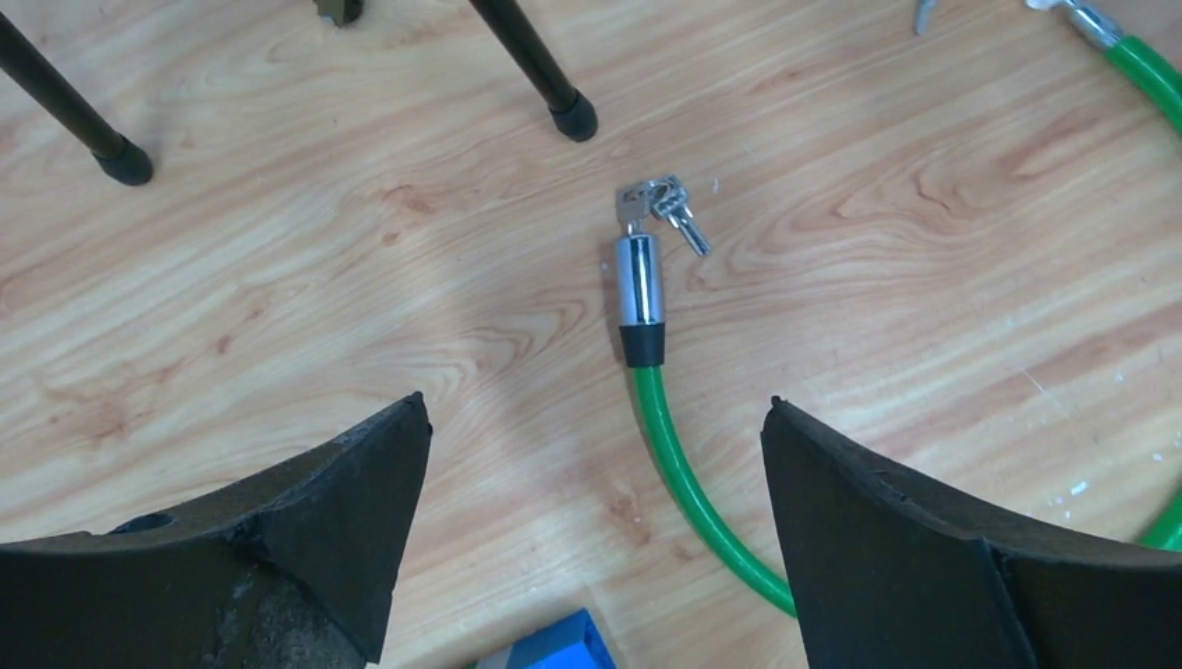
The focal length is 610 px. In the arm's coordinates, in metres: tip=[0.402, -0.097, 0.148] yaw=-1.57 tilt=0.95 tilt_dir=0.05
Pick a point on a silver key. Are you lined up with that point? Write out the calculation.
Silver key: at (671, 195)
Spot straight below the gripper: (615, 393)
Error right in the picture ≈ 0.024 m
Error up in the picture ≈ 0.092 m
Picture right, in the arm's axes = (cos(yaw), sin(yaw)) = (cos(-1.57), sin(-1.57)) = (0.001, -1.000)
Picture up, in the arm's axes = (-sin(yaw), cos(yaw)) = (1.000, 0.001)
Move = error right × picture right + error up × picture up = 0.024 × (0.001, -1.000) + 0.092 × (1.000, 0.001) = (0.092, -0.024) m
New position = tip + move = (0.402, -0.097) + (0.092, -0.024) = (0.494, -0.121) m
Length of the move = √(0.092² + (-0.024)²) = 0.095 m
Lined up (within 0.02 m)? 0.095 ≥ 0.02, so no
